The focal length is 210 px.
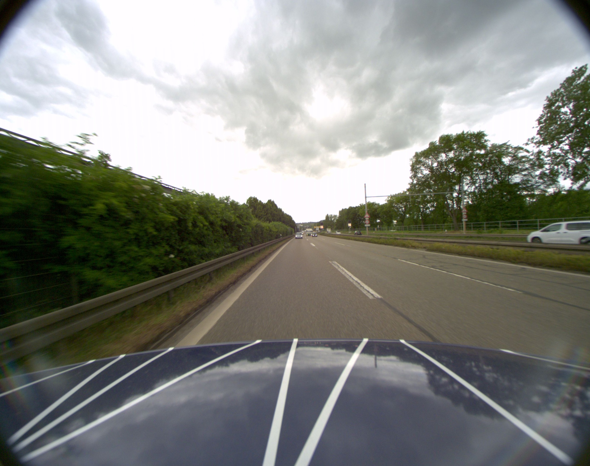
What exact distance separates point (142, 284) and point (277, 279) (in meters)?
4.03

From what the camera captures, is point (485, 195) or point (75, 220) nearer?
point (75, 220)

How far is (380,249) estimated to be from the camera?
1602 cm

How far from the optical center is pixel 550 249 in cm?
781

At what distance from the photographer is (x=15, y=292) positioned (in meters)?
2.92

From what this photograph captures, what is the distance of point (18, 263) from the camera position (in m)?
3.10

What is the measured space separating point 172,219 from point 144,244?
1.27m

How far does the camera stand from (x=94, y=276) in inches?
137

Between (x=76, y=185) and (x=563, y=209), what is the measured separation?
4585cm

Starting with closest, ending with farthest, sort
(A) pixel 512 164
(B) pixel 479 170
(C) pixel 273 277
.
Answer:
(C) pixel 273 277 < (A) pixel 512 164 < (B) pixel 479 170

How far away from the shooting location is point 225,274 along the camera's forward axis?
7.41 meters

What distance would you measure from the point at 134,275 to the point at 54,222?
4.79 ft

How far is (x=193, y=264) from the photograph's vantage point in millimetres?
6186

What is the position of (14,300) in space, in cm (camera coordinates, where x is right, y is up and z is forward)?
(-352, -82, 259)

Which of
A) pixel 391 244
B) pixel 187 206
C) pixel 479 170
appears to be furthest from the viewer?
pixel 479 170

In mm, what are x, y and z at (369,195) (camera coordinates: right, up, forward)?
(10445, 5651, 29470)

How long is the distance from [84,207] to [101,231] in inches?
18.8

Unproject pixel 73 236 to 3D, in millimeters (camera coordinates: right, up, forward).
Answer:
(-3275, -23, 3045)

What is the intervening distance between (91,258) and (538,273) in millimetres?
11949

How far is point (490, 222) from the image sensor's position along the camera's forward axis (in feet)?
108

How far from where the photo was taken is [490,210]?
32.4 meters

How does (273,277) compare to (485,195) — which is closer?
(273,277)

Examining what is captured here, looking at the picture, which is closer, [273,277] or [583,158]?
[273,277]
